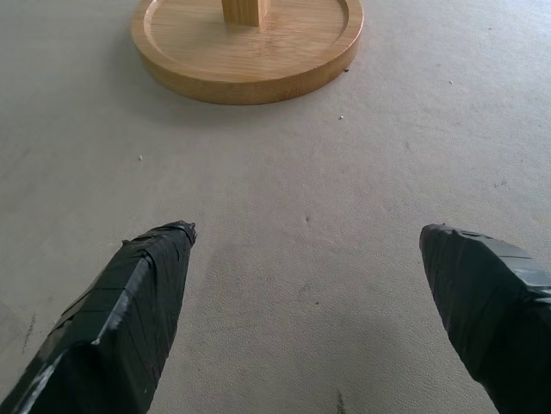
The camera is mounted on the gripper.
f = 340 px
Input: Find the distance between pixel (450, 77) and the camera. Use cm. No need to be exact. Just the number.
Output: 18
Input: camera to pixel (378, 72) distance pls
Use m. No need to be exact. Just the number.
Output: 0.19
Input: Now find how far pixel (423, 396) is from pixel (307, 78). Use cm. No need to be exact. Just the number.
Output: 15
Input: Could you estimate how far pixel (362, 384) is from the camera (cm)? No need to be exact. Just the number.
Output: 10
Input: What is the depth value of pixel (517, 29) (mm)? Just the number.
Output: 211
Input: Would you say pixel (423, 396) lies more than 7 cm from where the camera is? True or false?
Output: True
